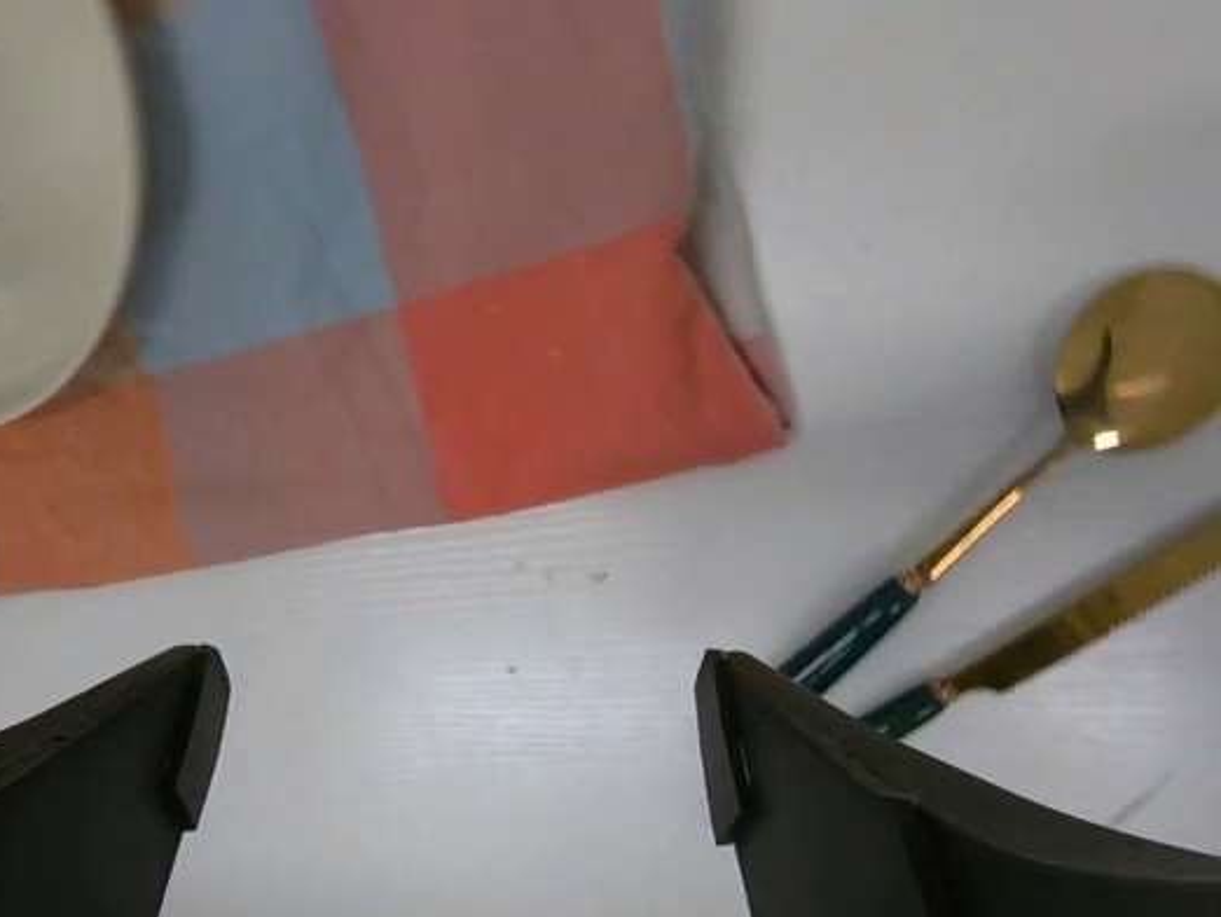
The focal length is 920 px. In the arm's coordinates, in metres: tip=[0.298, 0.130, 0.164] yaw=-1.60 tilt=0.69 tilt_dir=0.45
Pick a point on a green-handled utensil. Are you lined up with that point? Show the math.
Green-handled utensil: pixel (932, 700)
Spot straight below the gripper: (649, 496)
Gap right in the picture ≈ 0.087 m
Gap up in the picture ≈ -0.054 m
Picture right, in the arm's axes = (cos(yaw), sin(yaw)) = (cos(-1.60), sin(-1.60)) = (-0.029, -1.000)
Picture up, in the arm's axes = (-sin(yaw), cos(yaw)) = (1.000, -0.029)
Move = gap right × picture right + gap up × picture up = 0.087 × (-0.029, -1.000) + (-0.054) × (1.000, -0.029) = (-0.057, -0.085) m
Goal = tip + move = (0.298, 0.130) + (-0.057, -0.085) = (0.241, 0.045) m
Distance to move = √((-0.057)² + (-0.085)²) = 0.102 m
Lined up (within 0.02 m)? 0.102 ≥ 0.02, so no
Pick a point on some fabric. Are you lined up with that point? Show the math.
Fabric: pixel (417, 305)
Spot straight below the gripper: (649, 496)
Gap right in the picture ≈ -0.072 m
Gap up in the picture ≈ 0.056 m
Picture right, in the arm's axes = (cos(yaw), sin(yaw)) = (cos(-1.60), sin(-1.60)) = (-0.029, -1.000)
Picture up, in the arm's axes = (-sin(yaw), cos(yaw)) = (1.000, -0.029)
Move = gap right × picture right + gap up × picture up = -0.072 × (-0.029, -1.000) + 0.056 × (1.000, -0.029) = (0.058, 0.070) m
Goal = tip + move = (0.298, 0.130) + (0.058, 0.070) = (0.356, 0.200) m
Distance to move = √(0.058² + 0.070²) = 0.091 m
Lined up (within 0.02 m)? 0.091 ≥ 0.02, so no
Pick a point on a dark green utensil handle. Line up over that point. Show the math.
Dark green utensil handle: pixel (833, 653)
Spot straight below the gripper: (649, 496)
Gap right in the picture ≈ 0.058 m
Gap up in the picture ≈ -0.041 m
Picture right, in the arm's axes = (cos(yaw), sin(yaw)) = (cos(-1.60), sin(-1.60)) = (-0.029, -1.000)
Picture up, in the arm's axes = (-sin(yaw), cos(yaw)) = (1.000, -0.029)
Move = gap right × picture right + gap up × picture up = 0.058 × (-0.029, -1.000) + (-0.041) × (1.000, -0.029) = (-0.043, -0.057) m
Goal = tip + move = (0.298, 0.130) + (-0.043, -0.057) = (0.255, 0.073) m
Distance to move = √((-0.043)² + (-0.057)²) = 0.071 m
Already lined up (within 0.02 m)? 0.071 ≥ 0.02, so no
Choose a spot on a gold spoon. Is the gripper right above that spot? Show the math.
Gold spoon: pixel (1140, 356)
Spot straight below the gripper: (649, 496)
Gap right in the picture ≈ 0.123 m
Gap up in the picture ≈ 0.045 m
Picture right, in the arm's axes = (cos(yaw), sin(yaw)) = (cos(-1.60), sin(-1.60)) = (-0.029, -1.000)
Picture up, in the arm's axes = (-sin(yaw), cos(yaw)) = (1.000, -0.029)
Move = gap right × picture right + gap up × picture up = 0.123 × (-0.029, -1.000) + 0.045 × (1.000, -0.029) = (0.041, -0.124) m
Goal = tip + move = (0.298, 0.130) + (0.041, -0.124) = (0.339, 0.006) m
Distance to move = √(0.041² + (-0.124)²) = 0.131 m
Lined up (within 0.02 m)? 0.131 ≥ 0.02, so no
